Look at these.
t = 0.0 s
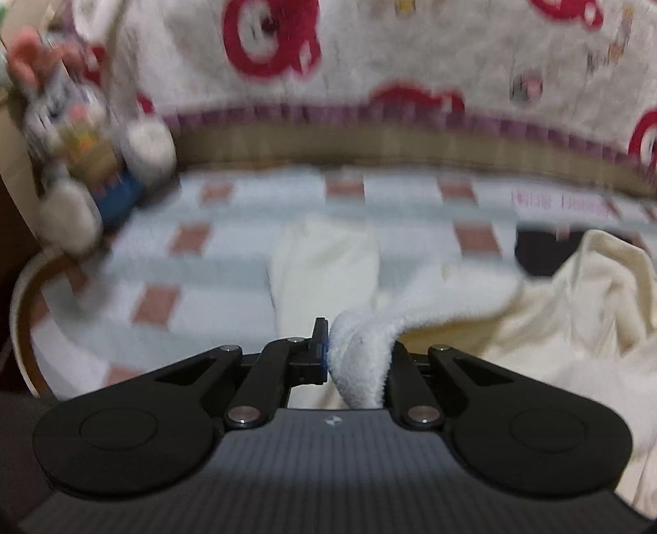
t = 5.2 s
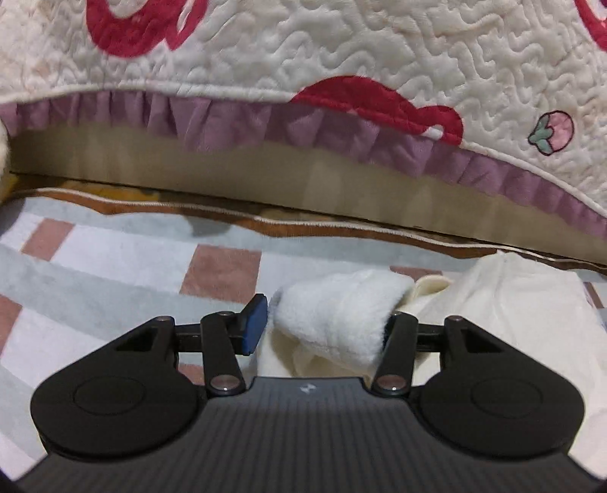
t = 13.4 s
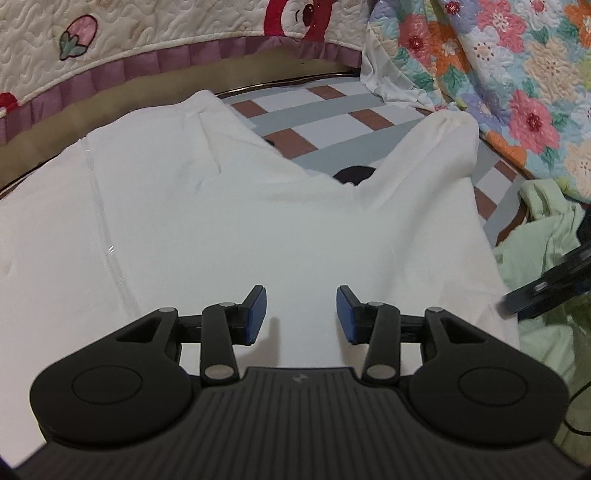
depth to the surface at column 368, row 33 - 549 millimetres
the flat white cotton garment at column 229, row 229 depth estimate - 276 millimetres
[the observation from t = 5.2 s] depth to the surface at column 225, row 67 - 222 millimetres
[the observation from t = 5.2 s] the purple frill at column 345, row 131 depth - 266 millimetres
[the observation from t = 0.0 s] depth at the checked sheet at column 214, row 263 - 402 millimetres
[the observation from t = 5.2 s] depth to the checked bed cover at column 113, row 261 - 235 millimetres
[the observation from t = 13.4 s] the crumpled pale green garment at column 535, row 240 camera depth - 266 millimetres
